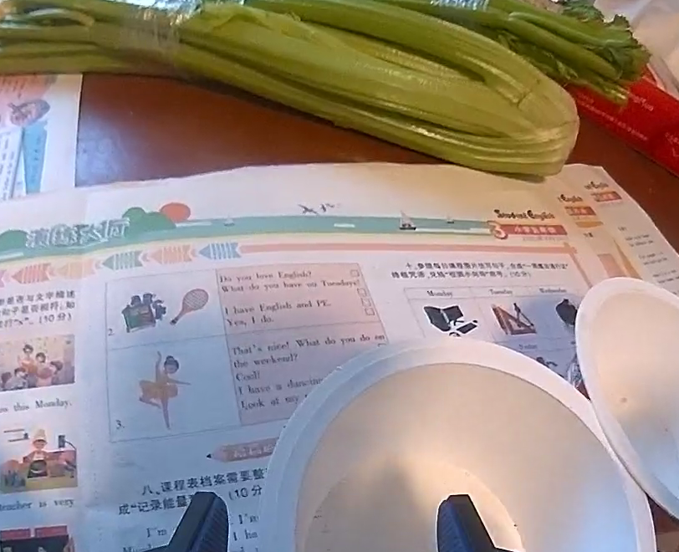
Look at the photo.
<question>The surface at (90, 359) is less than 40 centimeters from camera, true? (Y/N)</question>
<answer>Y</answer>
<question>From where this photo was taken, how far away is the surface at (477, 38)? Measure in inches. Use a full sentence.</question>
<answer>The depth of the surface at (477, 38) is 10.7 inches.</answer>
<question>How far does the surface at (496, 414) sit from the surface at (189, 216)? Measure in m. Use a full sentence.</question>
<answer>The straight-line distance between the surface at (189, 216) and the surface at (496, 414) is 0.154 meters.</answer>
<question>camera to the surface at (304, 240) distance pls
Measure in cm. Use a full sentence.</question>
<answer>The surface at (304, 240) appears at a camera distance of 22.6 centimeters.</answer>
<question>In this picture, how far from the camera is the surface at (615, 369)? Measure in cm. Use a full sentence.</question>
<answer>The estimated depth of the surface at (615, 369) from the camera is 20.0 centimeters.</answer>
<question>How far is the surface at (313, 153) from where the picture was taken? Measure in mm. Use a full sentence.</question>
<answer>The surface at (313, 153) has a depth from the camera of 274 millimeters.</answer>
